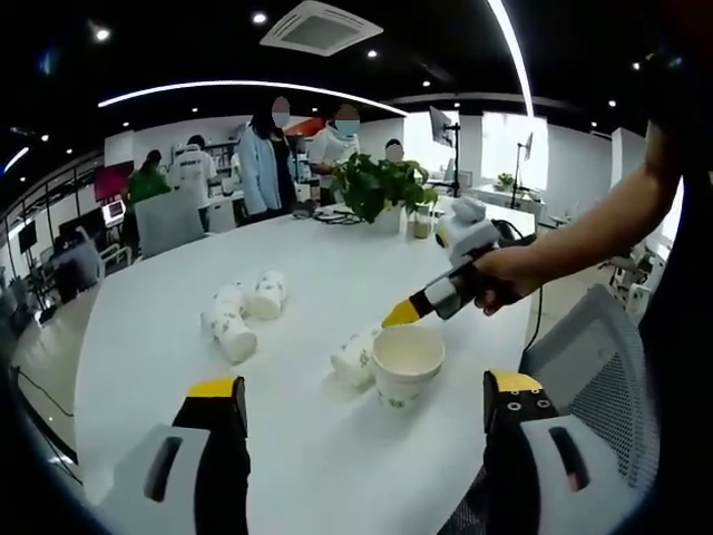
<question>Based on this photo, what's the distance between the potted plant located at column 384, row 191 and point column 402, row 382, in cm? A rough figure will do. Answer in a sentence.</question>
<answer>As the crow flies, the potted plant located at column 384, row 191 to point column 402, row 382 is 69 cm.</answer>
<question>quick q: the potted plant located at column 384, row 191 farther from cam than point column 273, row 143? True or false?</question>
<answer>false</answer>
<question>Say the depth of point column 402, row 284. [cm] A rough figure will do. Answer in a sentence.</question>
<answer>In camera coordinates, point column 402, row 284 has a depth of 53 cm.</answer>
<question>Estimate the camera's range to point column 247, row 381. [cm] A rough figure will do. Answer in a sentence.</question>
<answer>In camera coordinates, point column 247, row 381 has a depth of 28 cm.</answer>
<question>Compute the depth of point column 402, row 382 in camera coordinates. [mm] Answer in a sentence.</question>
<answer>The estimated depth of point column 402, row 382 from the camera is 193 mm.</answer>
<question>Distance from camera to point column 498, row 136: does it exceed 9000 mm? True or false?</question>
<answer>false</answer>
